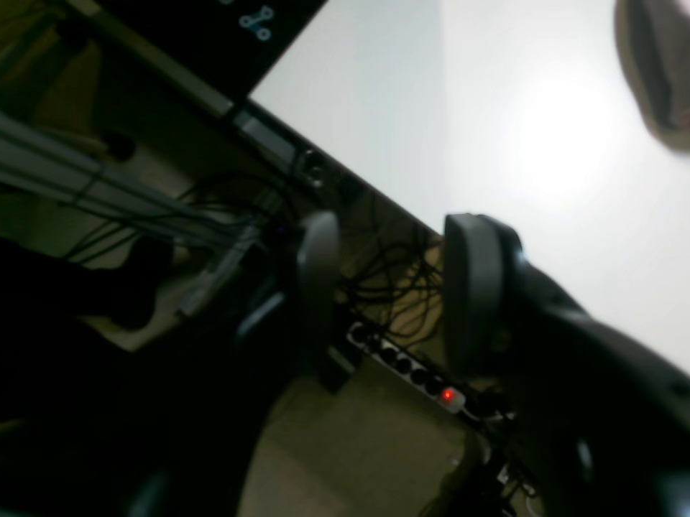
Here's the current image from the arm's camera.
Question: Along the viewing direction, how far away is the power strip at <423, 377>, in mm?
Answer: 880 mm.

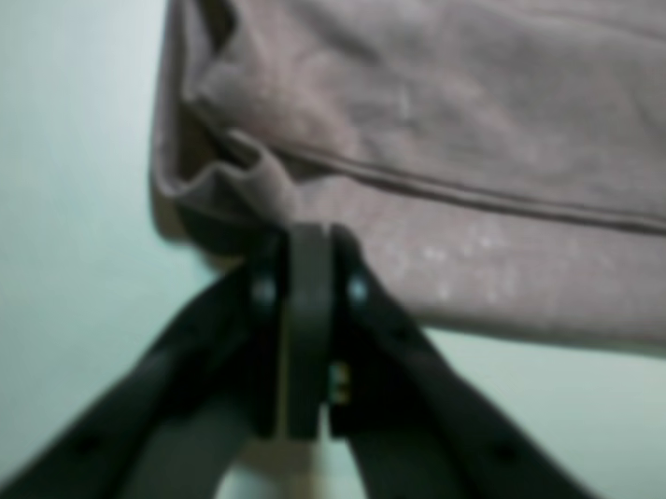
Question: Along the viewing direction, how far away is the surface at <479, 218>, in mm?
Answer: 141 mm.

